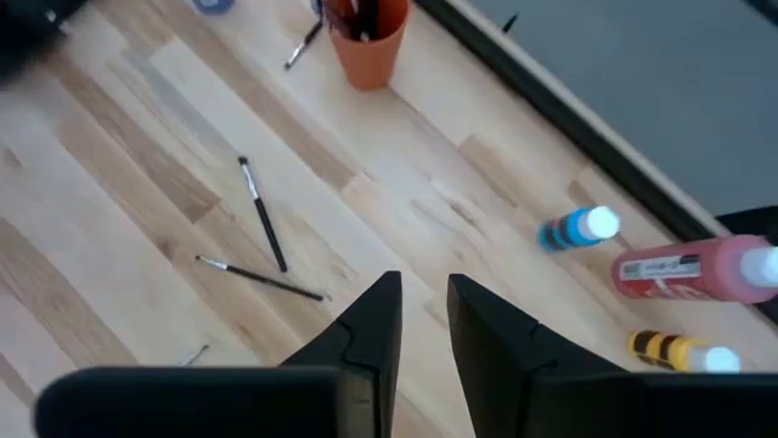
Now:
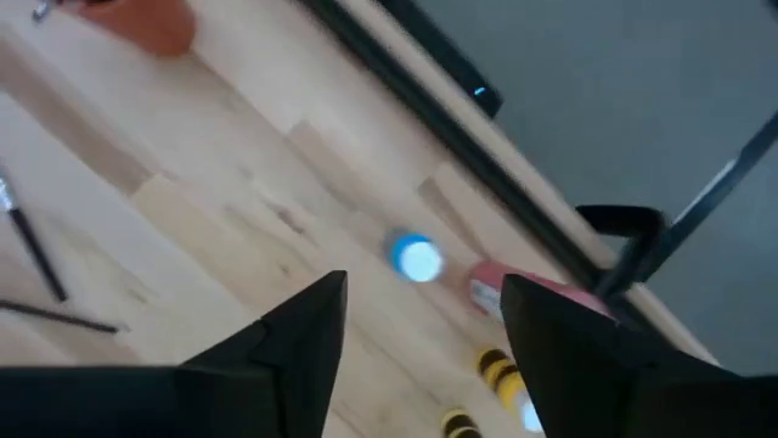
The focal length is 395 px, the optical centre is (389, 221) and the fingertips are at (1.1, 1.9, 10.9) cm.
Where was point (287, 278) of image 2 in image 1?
[461, 262]
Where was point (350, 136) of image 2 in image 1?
[509, 148]
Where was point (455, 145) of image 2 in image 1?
[596, 153]
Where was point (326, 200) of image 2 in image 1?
[491, 197]
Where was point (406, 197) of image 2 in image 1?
[557, 196]
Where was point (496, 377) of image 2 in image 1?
[660, 346]
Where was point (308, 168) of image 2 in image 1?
[476, 172]
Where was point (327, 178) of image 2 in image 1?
[492, 180]
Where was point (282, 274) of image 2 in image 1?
[456, 258]
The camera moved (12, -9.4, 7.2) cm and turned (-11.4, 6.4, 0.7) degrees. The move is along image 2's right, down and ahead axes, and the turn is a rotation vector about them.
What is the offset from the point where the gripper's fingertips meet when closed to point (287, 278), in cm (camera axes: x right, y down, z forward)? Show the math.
Same point in image 1: (461, 262)
Lens distortion: small
Without the rotation = (461, 262) rotated by (11.4, -6.4, -0.7) degrees = (416, 182)
Shift in x = 416 - 287 = 129 px
Pixels from centre = 416 - 389 = 27 px
Depth = (focal length * move right - pixels from centre * move ahead) / shift = (395 * 12 - 27 * 7.2) / 129 = (4740 - 194.4) / 129 = 4545.6 / 129 = 35.2 cm
Right of the camera = (x - centre x) * depth / focal length = (287 - 389) * 35.2 / 395 = -9.1 cm
Down from the camera = (y - centre y) * depth / focal length = (278 - 221) * 35.2 / 395 = 5.1 cm
Offset = (right, down, depth) - fingertips = (-9.1, 5.1, 35.2) - (1.1, 1.9, 10.9) = (-10.2, 3.2, 24.3) cm
If I closed now, would that point be between the fingertips? no
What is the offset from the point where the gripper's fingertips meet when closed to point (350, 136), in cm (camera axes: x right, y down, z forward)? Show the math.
Same point in image 1: (509, 148)
Lens distortion: small
Without the rotation = (509, 148) rotated by (11.4, -6.4, -0.7) degrees = (466, 64)
Shift in x = 466 - 350 = 116 px
Pixels from centre = 466 - 389 = 77 px
Depth = (focal length * move right - pixels from centre * move ahead) / shift = (395 * 12 - 77 * 7.2) / 116 = (4740 - 554.4) / 116 = 4185.6 / 116 = 36.1 cm
Right of the camera = (x - centre x) * depth / focal length = (350 - 389) * 36.1 / 395 = -3.6 cm
Down from the camera = (y - centre y) * depth / focal length = (136 - 221) * 36.1 / 395 = -7.8 cm
Offset = (right, down, depth) - fingertips = (-3.6, -7.8, 36.1) - (1.1, 1.9, 10.9) = (-4.7, -9.7, 25.2) cm
If I closed now, would that point be between the fingertips? no
